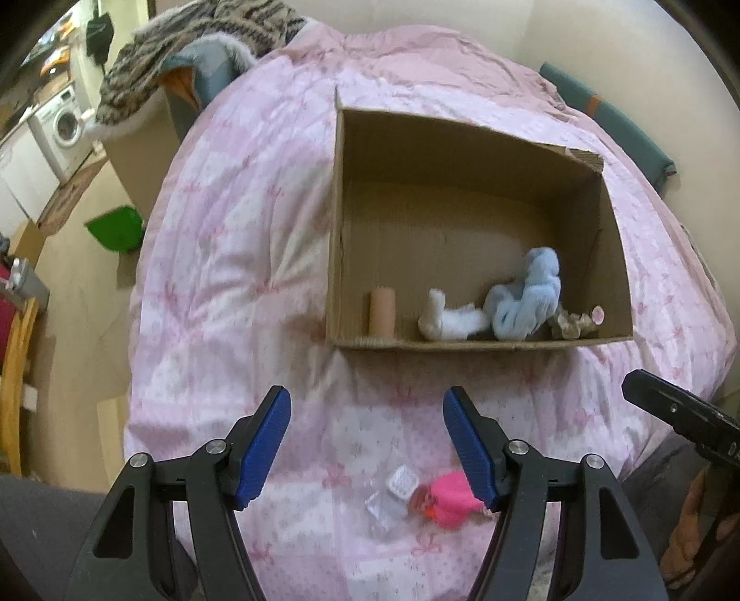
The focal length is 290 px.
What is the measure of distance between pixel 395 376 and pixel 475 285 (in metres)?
0.127

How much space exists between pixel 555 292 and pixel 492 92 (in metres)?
1.050

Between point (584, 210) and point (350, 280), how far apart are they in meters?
0.283

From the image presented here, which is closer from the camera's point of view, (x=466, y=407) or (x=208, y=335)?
(x=466, y=407)

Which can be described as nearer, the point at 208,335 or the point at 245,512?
the point at 245,512

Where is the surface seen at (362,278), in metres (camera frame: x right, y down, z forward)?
(-0.004, -0.035, 0.271)

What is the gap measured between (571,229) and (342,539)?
397 millimetres

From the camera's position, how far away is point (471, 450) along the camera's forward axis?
8.1cm

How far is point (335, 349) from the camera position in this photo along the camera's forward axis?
0.252 m

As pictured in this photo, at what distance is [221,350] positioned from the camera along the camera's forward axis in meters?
0.228

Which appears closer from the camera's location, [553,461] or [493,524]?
[553,461]

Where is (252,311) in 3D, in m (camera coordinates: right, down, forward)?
(-0.106, -0.003, 0.249)

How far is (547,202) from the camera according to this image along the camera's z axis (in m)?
0.286

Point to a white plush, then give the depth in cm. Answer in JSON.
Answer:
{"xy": [445, 319], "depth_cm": 24.8}

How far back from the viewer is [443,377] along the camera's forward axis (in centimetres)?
24.4

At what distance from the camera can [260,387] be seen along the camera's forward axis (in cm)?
22.1

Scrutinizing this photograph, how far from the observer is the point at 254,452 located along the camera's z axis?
76 millimetres

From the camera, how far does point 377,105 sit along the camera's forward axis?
50.0 centimetres
